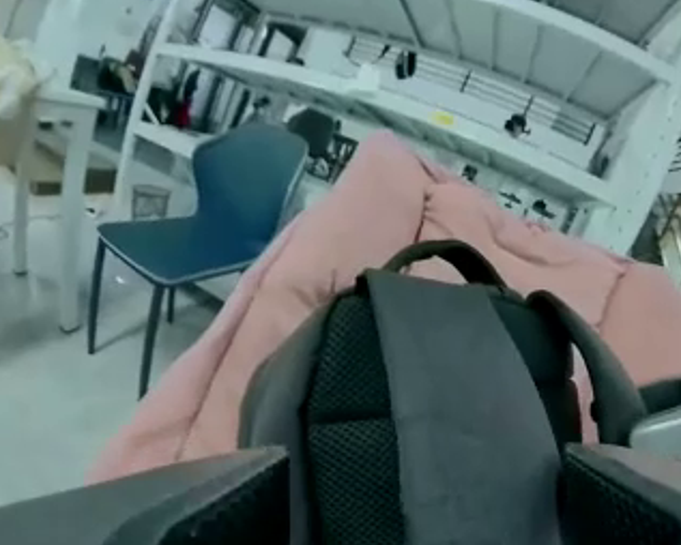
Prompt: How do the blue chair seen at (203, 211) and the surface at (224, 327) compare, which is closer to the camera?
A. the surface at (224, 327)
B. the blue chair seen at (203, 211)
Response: A.

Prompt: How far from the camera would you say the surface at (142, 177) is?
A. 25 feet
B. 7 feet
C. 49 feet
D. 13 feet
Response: B.

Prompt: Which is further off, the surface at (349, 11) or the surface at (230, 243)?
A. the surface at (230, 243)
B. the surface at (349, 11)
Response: B.

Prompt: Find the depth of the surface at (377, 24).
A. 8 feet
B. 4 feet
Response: B.

